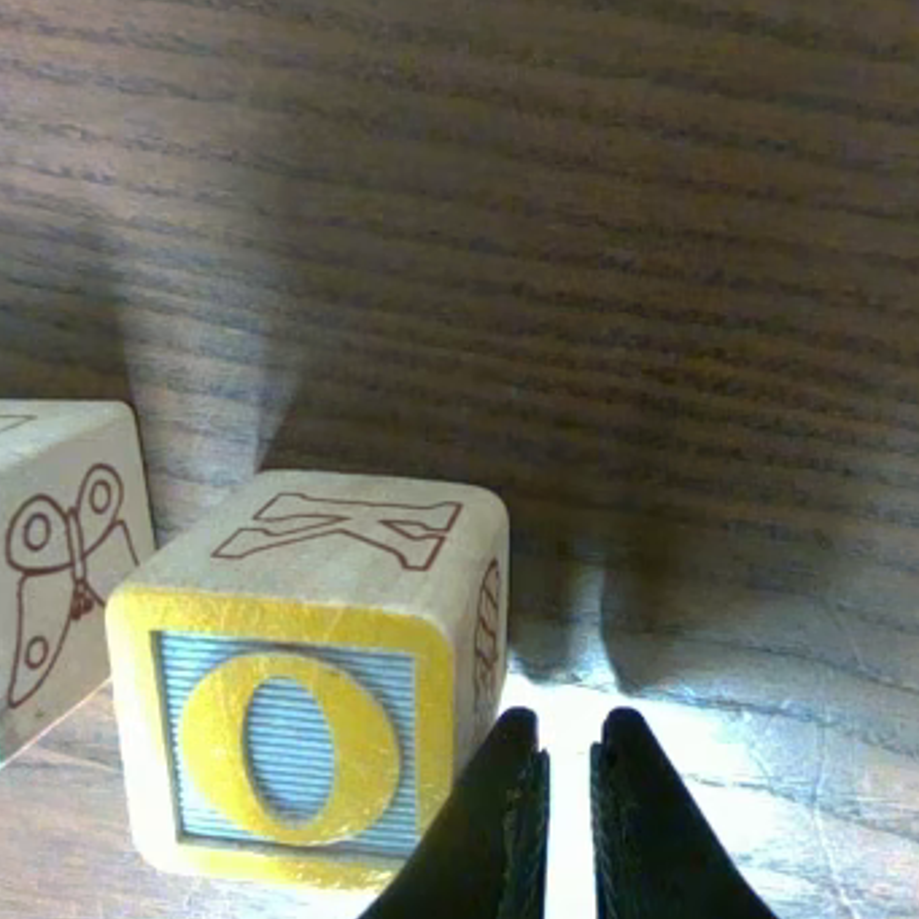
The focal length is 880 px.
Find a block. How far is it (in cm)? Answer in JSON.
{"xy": [305, 623], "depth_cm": 7.5}
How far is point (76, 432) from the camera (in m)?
0.089
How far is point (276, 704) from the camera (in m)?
0.078
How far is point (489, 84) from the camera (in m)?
0.086
